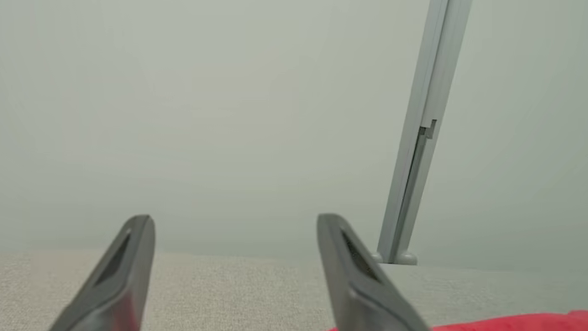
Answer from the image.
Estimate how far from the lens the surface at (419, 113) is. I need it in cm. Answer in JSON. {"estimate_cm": 73.9}
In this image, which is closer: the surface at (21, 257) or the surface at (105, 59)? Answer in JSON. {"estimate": "surface at (21, 257)"}
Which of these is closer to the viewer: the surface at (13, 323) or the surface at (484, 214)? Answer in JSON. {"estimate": "surface at (13, 323)"}
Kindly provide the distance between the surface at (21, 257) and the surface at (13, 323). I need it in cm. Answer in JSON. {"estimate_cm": 14.3}
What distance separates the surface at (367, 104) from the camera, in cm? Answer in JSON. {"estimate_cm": 71.4}
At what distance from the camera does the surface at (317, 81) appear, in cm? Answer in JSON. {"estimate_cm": 68.6}
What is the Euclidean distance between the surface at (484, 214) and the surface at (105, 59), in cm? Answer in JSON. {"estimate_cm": 73.1}
